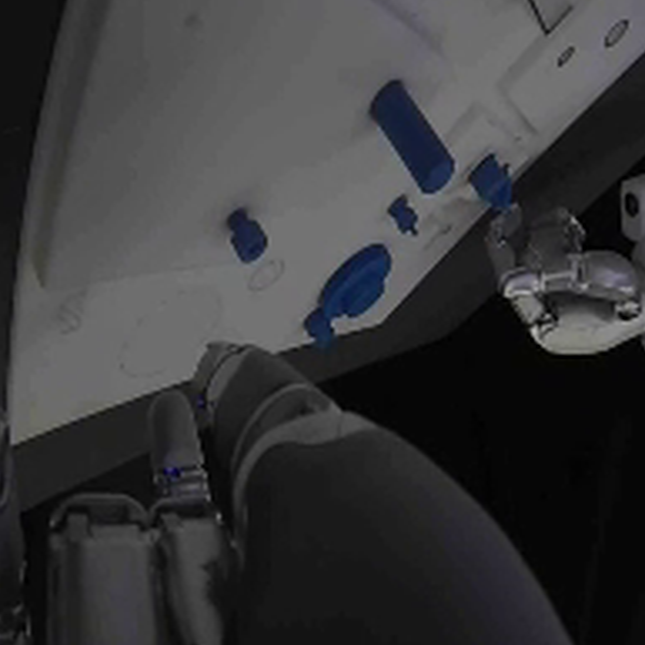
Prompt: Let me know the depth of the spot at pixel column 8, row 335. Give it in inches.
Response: approximately 6.3 inches

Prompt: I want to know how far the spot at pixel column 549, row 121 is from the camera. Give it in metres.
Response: approximately 0.319 metres

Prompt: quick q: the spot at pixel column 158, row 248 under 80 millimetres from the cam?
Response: no

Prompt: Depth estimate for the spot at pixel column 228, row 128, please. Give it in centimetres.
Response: approximately 14.4 centimetres

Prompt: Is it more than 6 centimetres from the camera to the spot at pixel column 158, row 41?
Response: yes

